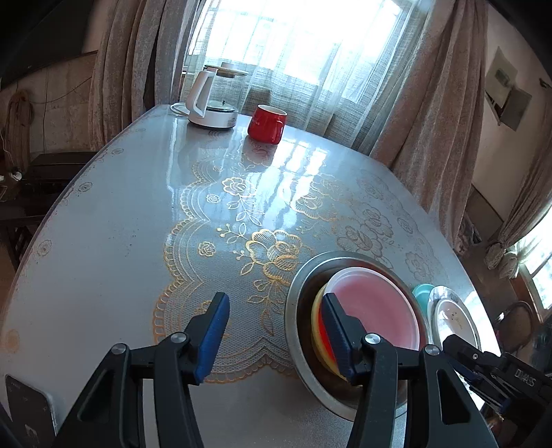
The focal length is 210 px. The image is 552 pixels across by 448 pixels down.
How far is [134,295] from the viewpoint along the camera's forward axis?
0.164 metres

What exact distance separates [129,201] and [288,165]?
0.336 meters

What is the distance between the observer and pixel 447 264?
437 millimetres

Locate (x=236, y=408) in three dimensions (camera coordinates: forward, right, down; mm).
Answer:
(130, -30, 135)

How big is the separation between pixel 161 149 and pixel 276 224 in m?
0.276

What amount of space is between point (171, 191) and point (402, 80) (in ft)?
3.814

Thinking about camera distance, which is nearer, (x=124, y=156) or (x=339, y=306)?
(x=339, y=306)

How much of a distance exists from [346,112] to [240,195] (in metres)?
0.963

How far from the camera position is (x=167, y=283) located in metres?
0.186

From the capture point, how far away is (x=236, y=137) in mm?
482

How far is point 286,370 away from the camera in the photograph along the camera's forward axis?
166 millimetres

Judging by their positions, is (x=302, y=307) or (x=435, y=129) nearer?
(x=302, y=307)

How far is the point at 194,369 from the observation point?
0.199ft

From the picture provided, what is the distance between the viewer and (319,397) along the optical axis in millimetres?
108

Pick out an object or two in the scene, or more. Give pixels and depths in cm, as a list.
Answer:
- teal dish (422,295): 28.6 cm

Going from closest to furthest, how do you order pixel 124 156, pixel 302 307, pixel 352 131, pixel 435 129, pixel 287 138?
pixel 302 307 < pixel 124 156 < pixel 287 138 < pixel 435 129 < pixel 352 131

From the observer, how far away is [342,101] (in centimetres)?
88.5

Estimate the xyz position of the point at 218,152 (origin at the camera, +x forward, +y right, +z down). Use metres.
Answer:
(0.398, -0.115, -0.182)
